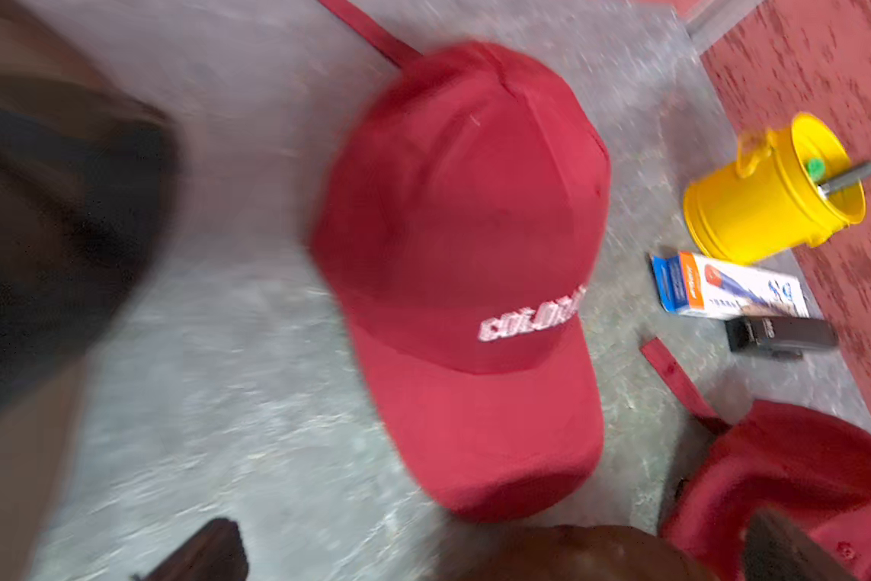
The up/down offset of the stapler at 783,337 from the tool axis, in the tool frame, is 18.0 cm down.
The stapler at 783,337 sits 43.7 cm from the gripper's fingertips.
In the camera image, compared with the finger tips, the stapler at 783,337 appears higher.
